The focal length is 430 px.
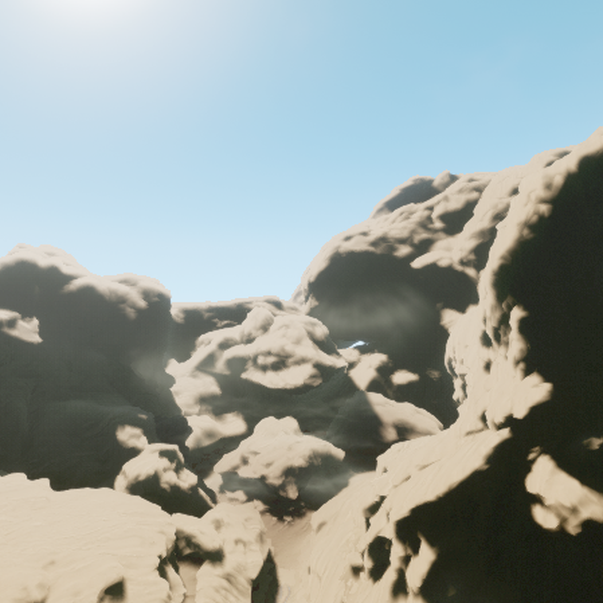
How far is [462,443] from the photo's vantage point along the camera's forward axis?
37.9 meters

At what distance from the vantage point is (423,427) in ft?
270

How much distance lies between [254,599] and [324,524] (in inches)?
422

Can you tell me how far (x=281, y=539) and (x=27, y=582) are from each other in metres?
32.6

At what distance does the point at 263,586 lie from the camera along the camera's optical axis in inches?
1878

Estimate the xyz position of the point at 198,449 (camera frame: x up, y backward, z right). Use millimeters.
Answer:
(-26045, -79934, -18822)

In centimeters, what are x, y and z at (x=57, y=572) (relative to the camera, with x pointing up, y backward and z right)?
(-1923, -3244, -1764)

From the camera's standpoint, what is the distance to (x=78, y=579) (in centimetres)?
3213

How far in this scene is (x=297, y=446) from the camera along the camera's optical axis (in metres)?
69.7

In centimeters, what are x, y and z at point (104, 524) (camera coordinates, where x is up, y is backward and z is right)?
(-1882, -3843, -1702)

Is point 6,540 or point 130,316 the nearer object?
point 6,540

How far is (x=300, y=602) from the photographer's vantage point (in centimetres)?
4598

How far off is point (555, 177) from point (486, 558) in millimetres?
26906

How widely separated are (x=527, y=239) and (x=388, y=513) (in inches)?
1010

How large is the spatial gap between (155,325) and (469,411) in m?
56.7

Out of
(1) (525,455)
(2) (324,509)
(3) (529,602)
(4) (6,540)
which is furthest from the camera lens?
(2) (324,509)

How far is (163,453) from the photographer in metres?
55.9

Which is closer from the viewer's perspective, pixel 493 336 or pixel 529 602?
pixel 529 602

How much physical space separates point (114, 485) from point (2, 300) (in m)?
33.4

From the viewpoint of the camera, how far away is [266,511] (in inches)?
2435

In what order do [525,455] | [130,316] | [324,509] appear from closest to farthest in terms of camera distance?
[525,455] → [324,509] → [130,316]

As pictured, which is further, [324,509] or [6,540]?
[324,509]

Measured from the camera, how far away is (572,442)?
30.9m
